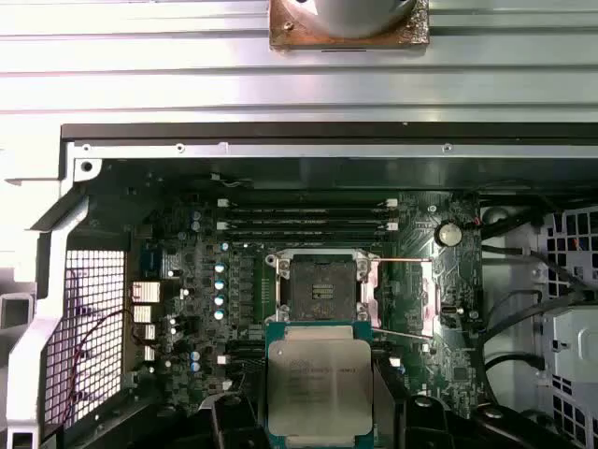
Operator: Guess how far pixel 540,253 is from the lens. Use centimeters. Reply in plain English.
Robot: Looking through the camera, pixel 540,253 is about 34.3 cm away.
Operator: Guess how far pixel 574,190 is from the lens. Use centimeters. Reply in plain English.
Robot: Pixel 574,190 is at a depth of 32.3 cm.
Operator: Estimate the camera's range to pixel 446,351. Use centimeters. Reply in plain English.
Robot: Seen from the camera, pixel 446,351 lies at a depth of 32.7 cm.
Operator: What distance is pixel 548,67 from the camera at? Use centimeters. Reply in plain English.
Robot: The camera's distance to pixel 548,67 comes out to 35.6 cm.
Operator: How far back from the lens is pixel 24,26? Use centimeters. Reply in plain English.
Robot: In camera coordinates, pixel 24,26 has a depth of 37.4 cm.
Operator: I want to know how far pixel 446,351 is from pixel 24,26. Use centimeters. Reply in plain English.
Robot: The real-world distance between pixel 446,351 and pixel 24,26 is approximately 51.8 cm.
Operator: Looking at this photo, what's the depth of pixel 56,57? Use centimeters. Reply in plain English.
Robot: Looking through the camera, pixel 56,57 is about 37.0 cm away.
